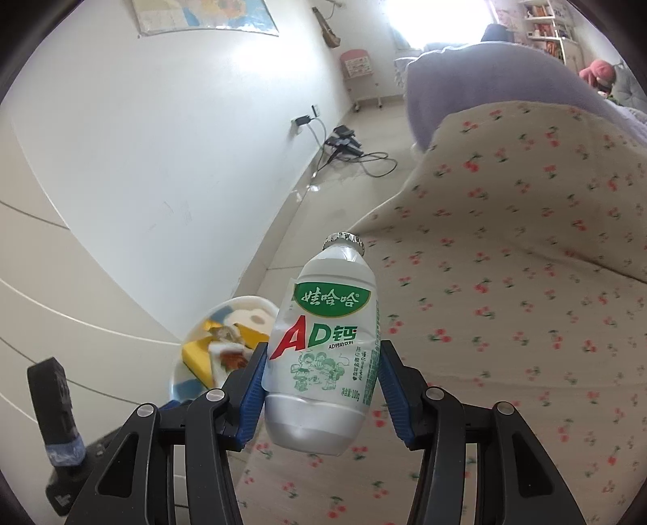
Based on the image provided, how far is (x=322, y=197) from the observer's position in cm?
108.6

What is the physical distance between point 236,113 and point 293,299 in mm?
887

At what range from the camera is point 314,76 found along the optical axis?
1343mm

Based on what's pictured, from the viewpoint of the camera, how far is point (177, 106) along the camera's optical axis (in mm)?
461

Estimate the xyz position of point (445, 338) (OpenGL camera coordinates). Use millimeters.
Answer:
(99, -44, -184)

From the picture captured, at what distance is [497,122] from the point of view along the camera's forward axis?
14.3 centimetres

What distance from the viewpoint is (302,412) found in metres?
0.082

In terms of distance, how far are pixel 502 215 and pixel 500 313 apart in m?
0.097

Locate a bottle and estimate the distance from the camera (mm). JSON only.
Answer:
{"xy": [324, 343], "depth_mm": 101}

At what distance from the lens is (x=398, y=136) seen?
1.382m

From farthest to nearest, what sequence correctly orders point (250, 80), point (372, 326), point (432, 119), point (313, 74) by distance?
point (313, 74) → point (250, 80) → point (432, 119) → point (372, 326)

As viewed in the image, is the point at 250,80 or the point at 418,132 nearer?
the point at 418,132

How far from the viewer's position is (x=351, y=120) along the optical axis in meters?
2.036

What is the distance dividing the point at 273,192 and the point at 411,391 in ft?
3.157

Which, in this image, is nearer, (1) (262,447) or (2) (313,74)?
(1) (262,447)

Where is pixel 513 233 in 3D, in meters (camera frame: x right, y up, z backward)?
(0.192, 0.052, -0.198)

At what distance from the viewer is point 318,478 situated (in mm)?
142

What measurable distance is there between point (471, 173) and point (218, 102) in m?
0.815
